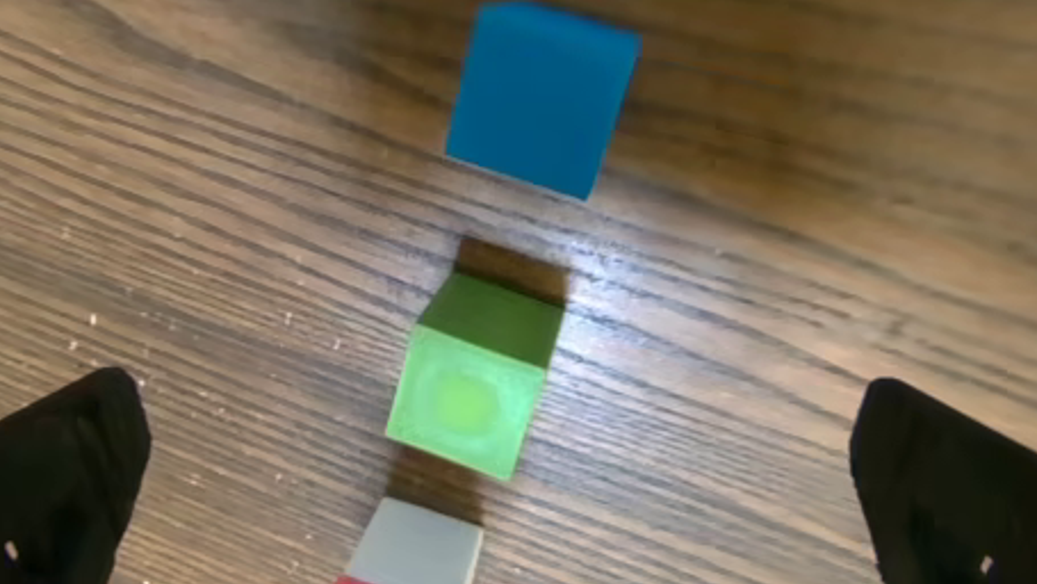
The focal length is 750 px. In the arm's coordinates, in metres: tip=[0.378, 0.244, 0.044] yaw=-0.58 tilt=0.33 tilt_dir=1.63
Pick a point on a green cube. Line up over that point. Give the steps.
Green cube: pixel (484, 338)
Going straight down, the gripper lands at: (555, 268)
Offset right in the image: about -0.010 m
Offset up in the image: about -0.008 m
Image right, in the arm's axes = (cos(yaw), sin(yaw)) = (cos(-0.58), sin(-0.58)) = (0.836, -0.548)
Image up, in the arm's axes = (-sin(yaw), cos(yaw)) = (0.548, 0.836)
Move = offset right * image right + offset up * image up = -0.010 * (0.836, -0.548) + (-0.008) * (0.548, 0.836) = (-0.013, -0.001) m
New position = tip + move = (0.378, 0.244) + (-0.013, -0.001) = (0.365, 0.243) m
Length of the move = sqrt((-0.013)^2 + (-0.001)^2) = 0.013 m
Lined up before moving (within 0.02 m)? 0.013 < 0.02, so yes
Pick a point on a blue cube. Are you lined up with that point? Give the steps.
Blue cube: pixel (550, 60)
Going straight down, the gripper lands at: (555, 268)
Offset right in the image: about 0.001 m
Offset up in the image: about 0.045 m
Image right, in the arm's axes = (cos(yaw), sin(yaw)) = (cos(-0.58), sin(-0.58)) = (0.836, -0.548)
Image up, in the arm's axes = (-sin(yaw), cos(yaw)) = (0.548, 0.836)
Move = offset right * image right + offset up * image up = 0.001 * (0.836, -0.548) + 0.045 * (0.548, 0.836) = (0.025, 0.037) m
New position = tip + move = (0.378, 0.244) + (0.025, 0.037) = (0.403, 0.281) m
Length of the move = sqrt(0.025^2 + 0.037^2) = 0.045 m
Lined up (within 0.02 m)? 0.045 >= 0.02, so no
